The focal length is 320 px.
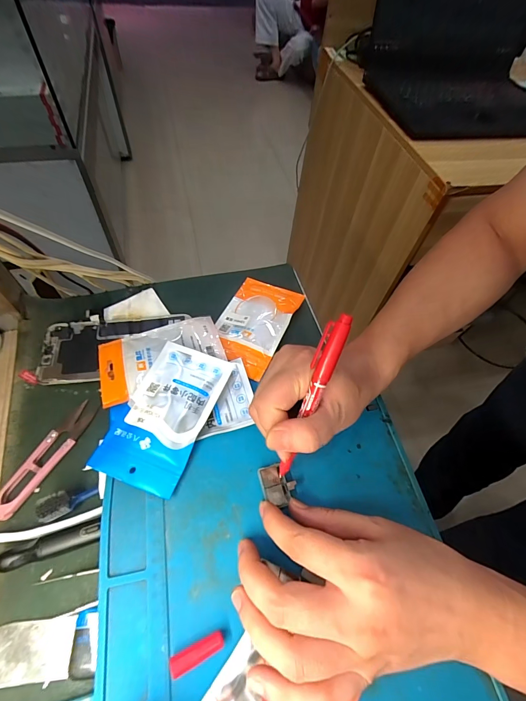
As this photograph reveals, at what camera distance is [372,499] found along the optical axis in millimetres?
259

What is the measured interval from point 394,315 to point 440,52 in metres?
0.755

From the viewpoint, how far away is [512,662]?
7.08 inches

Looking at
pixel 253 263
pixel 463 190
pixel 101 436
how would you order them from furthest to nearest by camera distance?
pixel 253 263 → pixel 463 190 → pixel 101 436

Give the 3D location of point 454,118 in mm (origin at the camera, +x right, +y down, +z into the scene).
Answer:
(360, -436, 603)

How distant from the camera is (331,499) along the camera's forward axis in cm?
25.2

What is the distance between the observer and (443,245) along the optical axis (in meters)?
0.325

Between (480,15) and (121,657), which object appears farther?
(480,15)

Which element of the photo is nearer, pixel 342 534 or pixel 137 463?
pixel 342 534

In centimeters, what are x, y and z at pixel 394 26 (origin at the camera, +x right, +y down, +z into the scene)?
(25.2, -62.4, 61.7)

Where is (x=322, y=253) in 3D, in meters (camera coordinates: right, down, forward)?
(0.181, -0.297, 0.983)

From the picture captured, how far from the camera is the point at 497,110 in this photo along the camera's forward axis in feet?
2.034

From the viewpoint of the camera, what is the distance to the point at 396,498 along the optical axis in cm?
26.3

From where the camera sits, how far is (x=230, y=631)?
8.20 inches

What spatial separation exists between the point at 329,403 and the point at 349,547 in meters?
0.089

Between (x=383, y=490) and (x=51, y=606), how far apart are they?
0.831 feet

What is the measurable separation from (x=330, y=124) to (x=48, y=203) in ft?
2.439

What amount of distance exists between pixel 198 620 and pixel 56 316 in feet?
0.981

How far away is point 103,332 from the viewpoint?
330 millimetres

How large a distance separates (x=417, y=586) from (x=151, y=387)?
0.764 feet

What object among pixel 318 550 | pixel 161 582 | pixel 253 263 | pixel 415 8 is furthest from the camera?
pixel 253 263

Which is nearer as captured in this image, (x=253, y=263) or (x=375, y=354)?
(x=375, y=354)

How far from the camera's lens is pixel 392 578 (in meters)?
0.177
